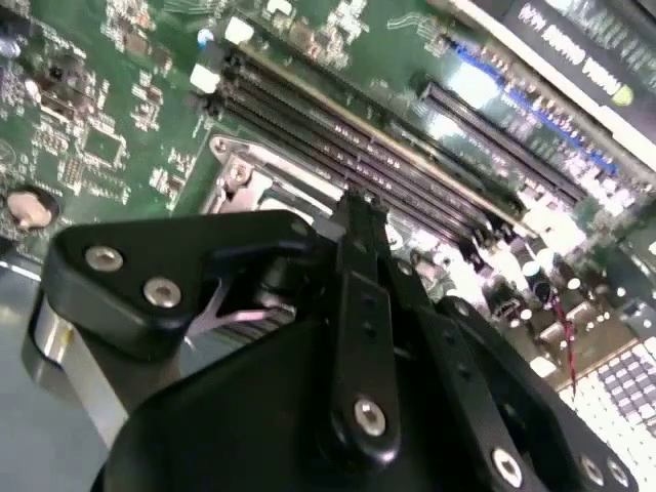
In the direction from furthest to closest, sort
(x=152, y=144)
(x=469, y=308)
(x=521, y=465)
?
1. (x=152, y=144)
2. (x=469, y=308)
3. (x=521, y=465)

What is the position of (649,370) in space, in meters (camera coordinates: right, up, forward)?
(0.147, -0.058, 0.183)

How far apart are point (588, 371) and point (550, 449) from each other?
0.505 feet

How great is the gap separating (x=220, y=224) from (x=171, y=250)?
0.017m

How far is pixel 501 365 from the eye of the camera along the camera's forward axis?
99mm

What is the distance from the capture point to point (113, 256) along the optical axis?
7.4 centimetres

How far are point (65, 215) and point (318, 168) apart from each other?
0.132m

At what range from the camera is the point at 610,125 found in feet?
0.327

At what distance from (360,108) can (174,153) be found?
0.286ft

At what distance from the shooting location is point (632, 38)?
5.84 inches

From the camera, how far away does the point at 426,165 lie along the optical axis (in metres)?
0.147

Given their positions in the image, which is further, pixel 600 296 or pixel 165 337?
pixel 600 296

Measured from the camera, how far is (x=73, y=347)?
7.2 cm

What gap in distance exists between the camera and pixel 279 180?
0.183 meters

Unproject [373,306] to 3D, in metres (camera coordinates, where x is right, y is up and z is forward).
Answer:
(0.010, -0.014, 0.090)

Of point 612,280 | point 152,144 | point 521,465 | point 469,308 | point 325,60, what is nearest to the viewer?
point 521,465

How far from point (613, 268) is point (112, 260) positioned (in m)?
0.231

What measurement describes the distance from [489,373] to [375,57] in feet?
0.394

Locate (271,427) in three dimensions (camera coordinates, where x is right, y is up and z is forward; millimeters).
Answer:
(-8, -28, 62)

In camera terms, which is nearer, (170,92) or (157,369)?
(157,369)

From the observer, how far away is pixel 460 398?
2.91 inches

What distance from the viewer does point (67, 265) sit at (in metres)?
0.068

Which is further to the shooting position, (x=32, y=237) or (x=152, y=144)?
(x=32, y=237)
